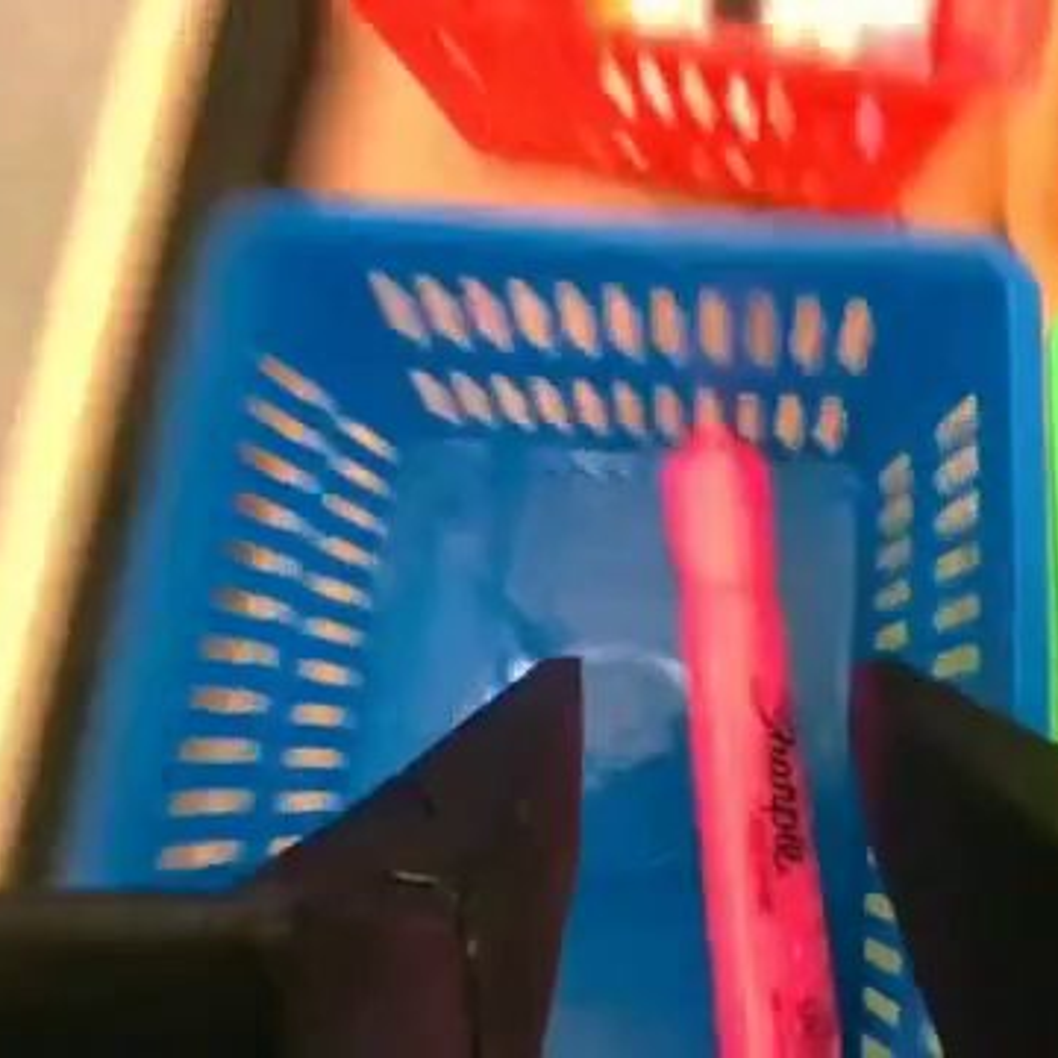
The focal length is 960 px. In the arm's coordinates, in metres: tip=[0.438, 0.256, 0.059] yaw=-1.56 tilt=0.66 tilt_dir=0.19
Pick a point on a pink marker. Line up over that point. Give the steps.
Pink marker: pixel (727, 706)
Going straight down, the gripper lands at: (740, 737)
Offset right in the picture ≈ -0.002 m
Offset up in the picture ≈ 0.005 m
Picture right, in the arm's axes = (cos(yaw), sin(yaw)) = (cos(-1.56), sin(-1.56)) = (0.011, -1.000)
Picture up, in the arm's axes = (-sin(yaw), cos(yaw)) = (1.000, 0.011)
Move = offset right × picture right + offset up × picture up = -0.002 × (0.011, -1.000) + 0.005 × (1.000, 0.011) = (0.005, 0.002) m
New position = tip + move = (0.438, 0.256) + (0.005, 0.002) = (0.443, 0.258) m
Length of the move = √(0.005² + 0.002²) = 0.005 m
Already lined up (within 0.02 m)? 0.005 < 0.02, so yes
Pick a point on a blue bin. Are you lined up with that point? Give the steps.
Blue bin: pixel (283, 592)
Going straight down, the gripper lands at: (740, 737)
Offset right in the picture ≈ -0.070 m
Offset up in the picture ≈ 0.022 m
Picture right, in the arm's axes = (cos(yaw), sin(yaw)) = (cos(-1.56), sin(-1.56)) = (0.011, -1.000)
Picture up, in the arm's axes = (-sin(yaw), cos(yaw)) = (1.000, 0.011)
Move = offset right × picture right + offset up × picture up = -0.070 × (0.011, -1.000) + 0.022 × (1.000, 0.011) = (0.021, 0.070) m
New position = tip + move = (0.438, 0.256) + (0.021, 0.070) = (0.459, 0.326) m
Length of the move = √(0.021² + 0.070²) = 0.073 m
Lined up (within 0.02 m)? 0.073 ≥ 0.02, so no
